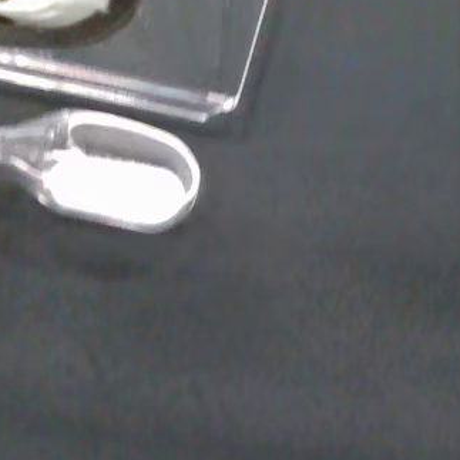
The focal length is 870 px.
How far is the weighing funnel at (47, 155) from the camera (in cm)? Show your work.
Actual size ≈ 3.1 cm
Edges: (37, 200), (59, 111)
Size in the image = √((59 − 37)² + (200 − 111)²) = 92 px
Depth = focal length × actual size ÷ size in the image = 870 × 3.1 ÷ 92 = 29.3 cm
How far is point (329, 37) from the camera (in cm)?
36.8
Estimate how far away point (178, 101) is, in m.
0.335
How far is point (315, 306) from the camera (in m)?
0.294
